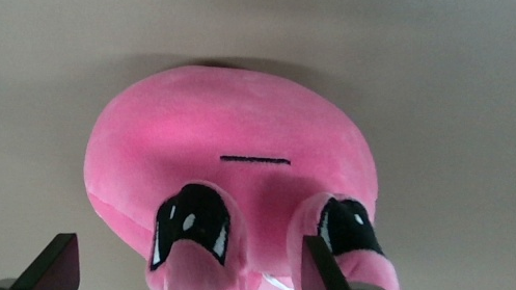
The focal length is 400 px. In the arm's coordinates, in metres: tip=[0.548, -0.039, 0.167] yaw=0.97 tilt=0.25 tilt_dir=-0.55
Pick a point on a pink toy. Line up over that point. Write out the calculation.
Pink toy: pixel (217, 165)
Where the gripper would land: (189, 260)
Offset right in the image: about 0.012 m
Offset up in the image: about 0.021 m
Image right, in the arm's axes = (cos(yaw), sin(yaw)) = (cos(0.97), sin(0.97)) = (0.565, 0.825)
Image up, in the arm's axes = (-sin(yaw), cos(yaw)) = (-0.825, 0.565)
Move = offset right * image right + offset up * image up = 0.012 * (0.565, 0.825) + 0.021 * (-0.825, 0.565) = (-0.011, 0.022) m
Goal = tip + move = (0.548, -0.039) + (-0.011, 0.022) = (0.537, -0.017) m
Length of the move = sqrt((-0.011)^2 + 0.022^2) = 0.025 m
Lined up before moving (within 0.02 m)? 0.025 >= 0.02, so no
